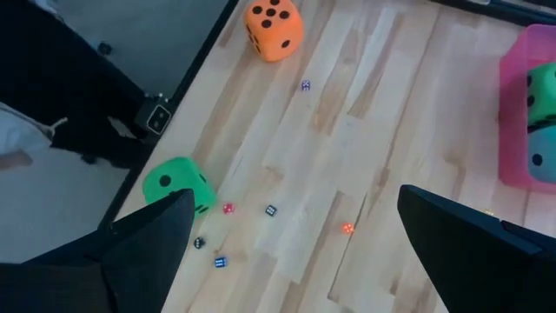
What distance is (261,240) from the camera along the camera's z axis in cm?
44.3

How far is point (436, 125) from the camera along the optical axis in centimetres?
47.0

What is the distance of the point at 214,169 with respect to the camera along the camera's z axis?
1.573 feet

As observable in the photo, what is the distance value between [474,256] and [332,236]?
379 mm

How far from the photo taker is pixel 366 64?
0.512 metres

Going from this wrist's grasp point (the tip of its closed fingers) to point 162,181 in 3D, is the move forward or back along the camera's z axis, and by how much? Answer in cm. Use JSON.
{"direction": "forward", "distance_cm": 29.3}

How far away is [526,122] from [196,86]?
1.713ft

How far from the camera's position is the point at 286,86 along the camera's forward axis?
1.679ft

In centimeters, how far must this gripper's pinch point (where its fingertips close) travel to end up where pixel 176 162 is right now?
34.2

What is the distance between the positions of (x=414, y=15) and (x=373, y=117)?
0.228m

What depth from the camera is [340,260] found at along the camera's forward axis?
426mm

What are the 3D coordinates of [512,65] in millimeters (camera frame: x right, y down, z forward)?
(380, -142, 450)

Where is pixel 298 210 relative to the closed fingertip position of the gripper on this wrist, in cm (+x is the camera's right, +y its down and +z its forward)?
(2.5, 7.1, 34.2)

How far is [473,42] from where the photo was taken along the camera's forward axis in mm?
507

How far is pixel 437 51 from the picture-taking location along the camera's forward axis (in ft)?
1.665

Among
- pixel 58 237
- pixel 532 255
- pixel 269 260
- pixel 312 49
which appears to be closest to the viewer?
pixel 532 255

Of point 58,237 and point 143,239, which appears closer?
point 143,239

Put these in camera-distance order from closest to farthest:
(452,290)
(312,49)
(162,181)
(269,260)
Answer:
(452,290)
(162,181)
(269,260)
(312,49)

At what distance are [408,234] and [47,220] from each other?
1652 millimetres

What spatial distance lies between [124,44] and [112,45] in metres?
0.071

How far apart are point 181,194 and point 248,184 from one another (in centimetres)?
37.3

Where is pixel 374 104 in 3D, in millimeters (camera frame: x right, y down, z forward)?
(171, -86, 489)

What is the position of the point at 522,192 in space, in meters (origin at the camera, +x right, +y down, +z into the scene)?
(0.379, 0.058, 0.431)

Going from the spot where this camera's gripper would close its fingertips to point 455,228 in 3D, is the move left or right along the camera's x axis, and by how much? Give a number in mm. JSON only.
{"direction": "right", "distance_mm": 40}

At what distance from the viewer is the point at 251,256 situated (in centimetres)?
43.8

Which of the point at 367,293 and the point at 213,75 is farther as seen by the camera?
the point at 213,75

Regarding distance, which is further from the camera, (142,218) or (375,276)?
(375,276)
